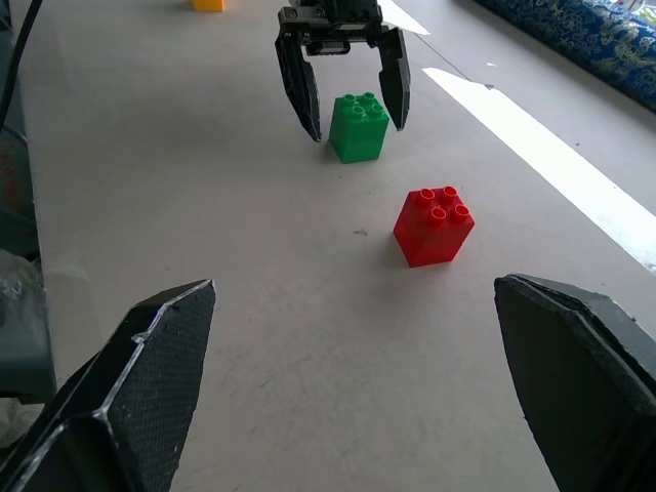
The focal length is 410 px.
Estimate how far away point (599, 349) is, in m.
0.064
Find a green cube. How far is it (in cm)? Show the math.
Position in the image: (359, 127)
Edges: (354, 161), (364, 94)
Apparent size = sqrt((364 - 354)**2 + (161 - 94)**2) = 68 px
Real size ~ 4.4 cm
Distance from the camera = focal length * real size / apparent size = 410 * 4.4 / 68 = 26.5 cm
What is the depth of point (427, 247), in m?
0.219
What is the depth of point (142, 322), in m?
0.070
